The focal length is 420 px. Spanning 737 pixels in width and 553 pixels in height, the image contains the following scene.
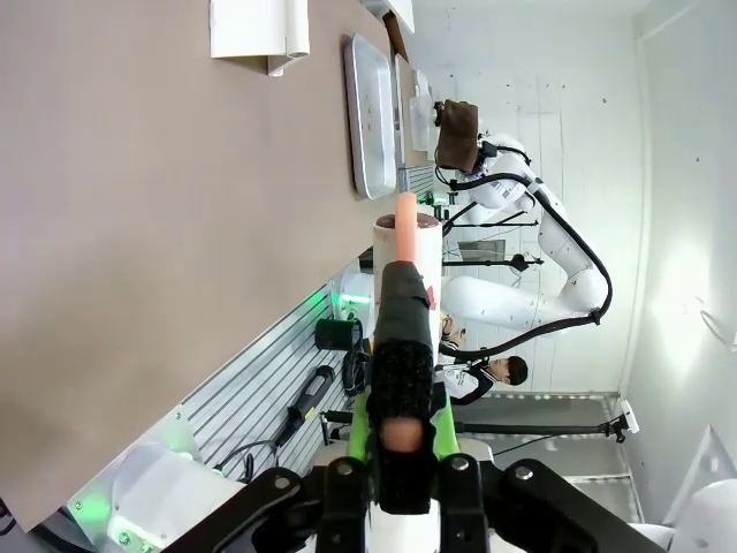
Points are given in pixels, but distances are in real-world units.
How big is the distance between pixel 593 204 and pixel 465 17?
83.67 inches

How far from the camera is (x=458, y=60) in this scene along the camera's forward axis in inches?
135.92

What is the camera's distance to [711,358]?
6.868 ft

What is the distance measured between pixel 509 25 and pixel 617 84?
3.724ft

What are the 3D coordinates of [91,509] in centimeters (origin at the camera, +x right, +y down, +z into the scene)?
(-31.1, 25.5, 34.7)

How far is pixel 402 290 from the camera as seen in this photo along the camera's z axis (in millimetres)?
156

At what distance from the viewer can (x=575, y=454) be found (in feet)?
10.95

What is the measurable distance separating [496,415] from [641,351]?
1.65 meters

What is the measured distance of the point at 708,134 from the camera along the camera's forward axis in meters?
2.01

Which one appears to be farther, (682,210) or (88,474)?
(682,210)

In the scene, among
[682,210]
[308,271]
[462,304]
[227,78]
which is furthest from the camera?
[682,210]

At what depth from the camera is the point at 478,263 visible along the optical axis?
285.8cm

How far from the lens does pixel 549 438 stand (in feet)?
11.78

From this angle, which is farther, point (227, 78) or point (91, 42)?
point (227, 78)

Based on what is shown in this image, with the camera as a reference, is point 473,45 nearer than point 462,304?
No

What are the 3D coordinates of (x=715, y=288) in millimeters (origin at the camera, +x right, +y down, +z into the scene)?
(2300, 38, 2089)

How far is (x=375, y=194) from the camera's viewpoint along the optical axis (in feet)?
3.17

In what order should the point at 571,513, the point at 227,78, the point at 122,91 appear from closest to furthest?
the point at 571,513
the point at 122,91
the point at 227,78

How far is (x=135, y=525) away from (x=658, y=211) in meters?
4.01

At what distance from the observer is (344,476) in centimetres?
9.8

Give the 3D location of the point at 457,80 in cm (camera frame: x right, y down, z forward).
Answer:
(83.1, -188.4, 352.4)

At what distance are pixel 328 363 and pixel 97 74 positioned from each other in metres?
0.91

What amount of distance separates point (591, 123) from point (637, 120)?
1.543 ft
